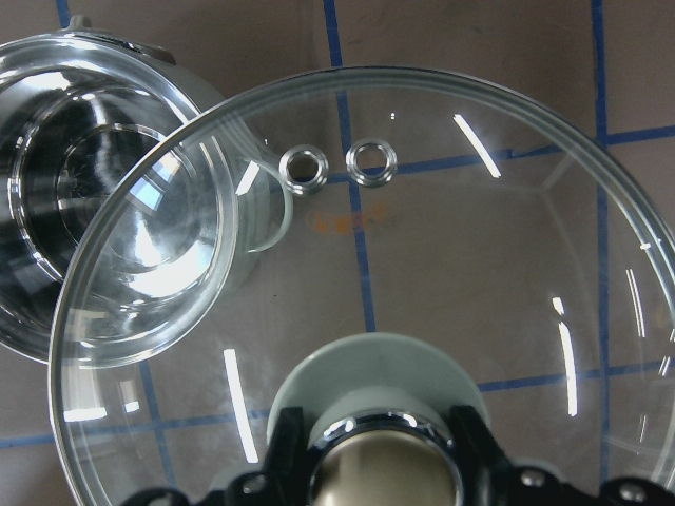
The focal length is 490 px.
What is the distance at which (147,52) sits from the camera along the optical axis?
0.348 meters

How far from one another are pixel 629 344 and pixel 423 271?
0.213 metres

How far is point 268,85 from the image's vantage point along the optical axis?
0.645 ft

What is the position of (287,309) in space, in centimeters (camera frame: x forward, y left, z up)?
(41.9, 4.9, -5.1)

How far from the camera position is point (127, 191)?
0.644 feet

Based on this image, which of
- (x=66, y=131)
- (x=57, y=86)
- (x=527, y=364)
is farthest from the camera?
(x=527, y=364)

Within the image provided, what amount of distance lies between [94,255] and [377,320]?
0.323 meters

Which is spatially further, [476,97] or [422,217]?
[422,217]

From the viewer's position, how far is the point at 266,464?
0.394 feet

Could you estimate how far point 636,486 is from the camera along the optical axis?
0.337 feet

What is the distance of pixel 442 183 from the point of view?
1.435 ft

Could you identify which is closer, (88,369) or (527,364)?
(88,369)

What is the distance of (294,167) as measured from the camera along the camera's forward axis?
22.9cm

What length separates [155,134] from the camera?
1.372 ft

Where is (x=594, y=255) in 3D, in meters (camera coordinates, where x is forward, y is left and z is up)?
(0.461, -0.237, -0.006)

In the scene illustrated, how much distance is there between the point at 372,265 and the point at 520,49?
0.788 feet

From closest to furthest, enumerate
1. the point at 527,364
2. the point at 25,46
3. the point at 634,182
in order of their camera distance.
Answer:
the point at 634,182 < the point at 25,46 < the point at 527,364

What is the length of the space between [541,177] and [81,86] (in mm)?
393

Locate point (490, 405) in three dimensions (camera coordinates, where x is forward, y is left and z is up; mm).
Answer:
(503, -152, -161)

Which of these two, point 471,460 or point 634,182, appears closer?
point 471,460

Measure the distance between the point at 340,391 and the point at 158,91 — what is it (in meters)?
0.267

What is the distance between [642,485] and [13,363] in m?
0.588

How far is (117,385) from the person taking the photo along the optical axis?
0.220m
